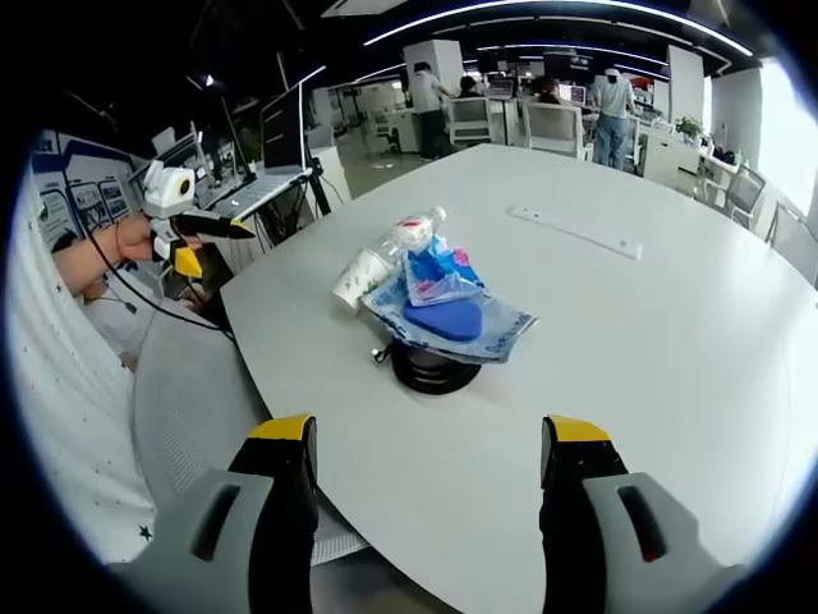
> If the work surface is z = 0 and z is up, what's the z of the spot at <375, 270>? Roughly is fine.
It's 5 cm up.
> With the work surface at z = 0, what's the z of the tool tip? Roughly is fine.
The tips are 14 cm up.
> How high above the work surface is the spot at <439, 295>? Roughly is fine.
It's 4 cm up.
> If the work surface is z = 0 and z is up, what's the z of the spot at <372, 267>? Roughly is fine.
Its height is 5 cm.
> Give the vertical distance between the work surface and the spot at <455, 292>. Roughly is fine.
It's 4 cm up.
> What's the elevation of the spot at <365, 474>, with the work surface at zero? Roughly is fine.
It's 0 cm up.
